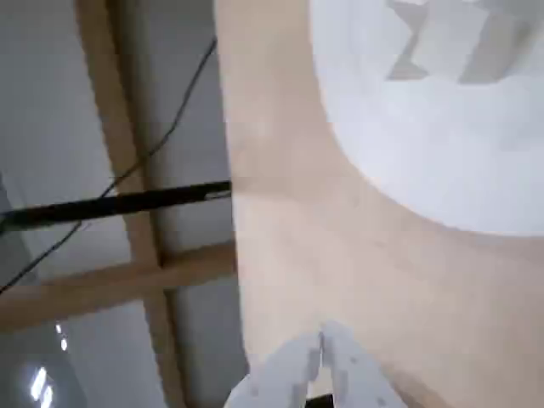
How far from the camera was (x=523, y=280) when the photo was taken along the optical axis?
0.14m

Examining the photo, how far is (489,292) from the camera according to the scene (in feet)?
0.51

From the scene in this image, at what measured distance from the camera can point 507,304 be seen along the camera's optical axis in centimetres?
15.0

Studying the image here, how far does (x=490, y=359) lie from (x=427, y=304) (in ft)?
0.13

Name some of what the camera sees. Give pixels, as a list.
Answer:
- plate [442,161]

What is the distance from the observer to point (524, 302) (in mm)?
143

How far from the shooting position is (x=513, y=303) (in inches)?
5.79

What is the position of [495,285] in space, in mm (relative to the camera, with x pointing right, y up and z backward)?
(129, -32, -154)

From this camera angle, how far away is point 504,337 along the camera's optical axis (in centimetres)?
15.3

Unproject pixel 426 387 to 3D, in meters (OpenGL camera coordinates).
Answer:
(0.117, -0.107, -0.194)

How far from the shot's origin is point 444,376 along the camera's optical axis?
0.597 feet

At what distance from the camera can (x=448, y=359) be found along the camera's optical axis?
7.05 inches

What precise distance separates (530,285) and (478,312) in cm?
3.0
